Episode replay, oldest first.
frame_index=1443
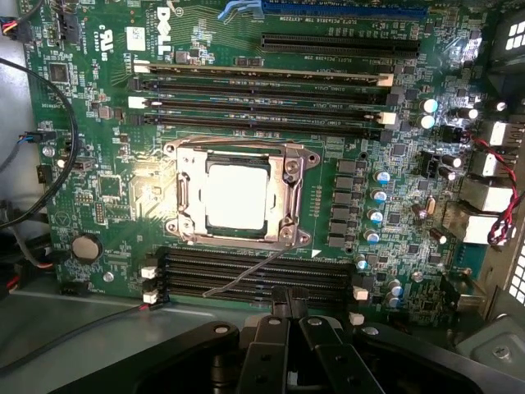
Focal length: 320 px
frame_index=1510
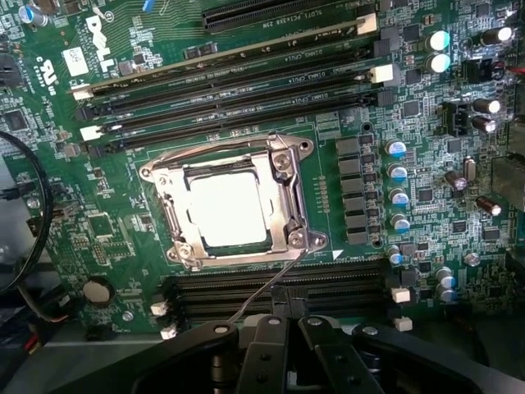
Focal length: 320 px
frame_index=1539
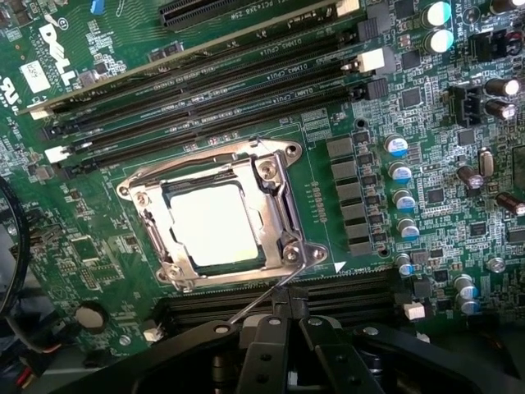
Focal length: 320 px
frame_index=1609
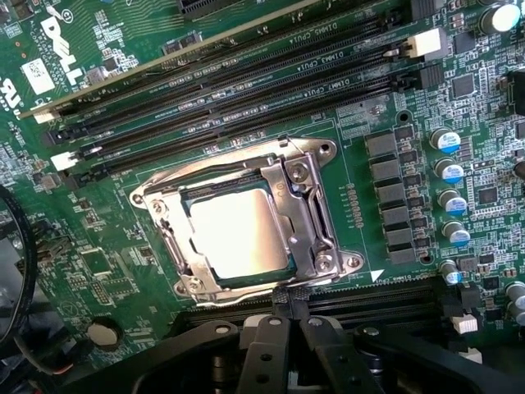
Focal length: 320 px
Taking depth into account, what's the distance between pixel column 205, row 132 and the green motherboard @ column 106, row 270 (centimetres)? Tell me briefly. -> Straight line: 10.7 cm.
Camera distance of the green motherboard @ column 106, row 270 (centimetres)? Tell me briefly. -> 18.7 cm, roughly.
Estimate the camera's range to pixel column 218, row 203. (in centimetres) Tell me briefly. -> Estimated at 14.8 cm.
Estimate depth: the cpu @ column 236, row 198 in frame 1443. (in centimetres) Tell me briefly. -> The camera is 21.6 cm from the cpu @ column 236, row 198 in frame 1443.
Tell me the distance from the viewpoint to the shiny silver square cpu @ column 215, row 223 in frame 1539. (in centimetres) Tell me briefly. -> 16.7 cm, roughly.
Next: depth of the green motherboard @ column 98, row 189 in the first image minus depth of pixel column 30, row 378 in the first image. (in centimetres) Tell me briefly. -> 5.1 cm behind.
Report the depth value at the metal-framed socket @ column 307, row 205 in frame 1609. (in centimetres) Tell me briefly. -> Looks like 14.3 cm.
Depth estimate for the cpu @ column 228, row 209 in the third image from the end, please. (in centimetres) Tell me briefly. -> Depth: 18.5 cm.
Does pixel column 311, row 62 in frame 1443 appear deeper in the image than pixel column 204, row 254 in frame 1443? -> no
